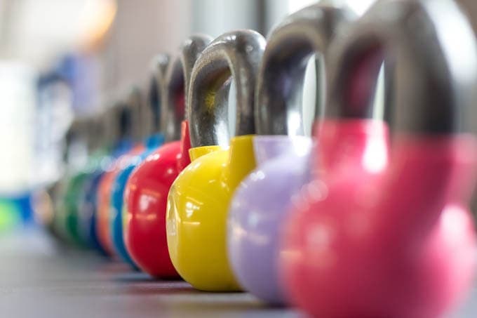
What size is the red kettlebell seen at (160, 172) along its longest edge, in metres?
0.26 meters
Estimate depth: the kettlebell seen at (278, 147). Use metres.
1.23 meters
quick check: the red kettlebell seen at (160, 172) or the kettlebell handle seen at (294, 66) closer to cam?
The kettlebell handle
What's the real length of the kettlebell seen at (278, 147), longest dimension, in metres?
0.25 meters
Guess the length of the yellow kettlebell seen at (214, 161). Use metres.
0.25 meters
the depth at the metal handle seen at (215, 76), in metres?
1.42 meters
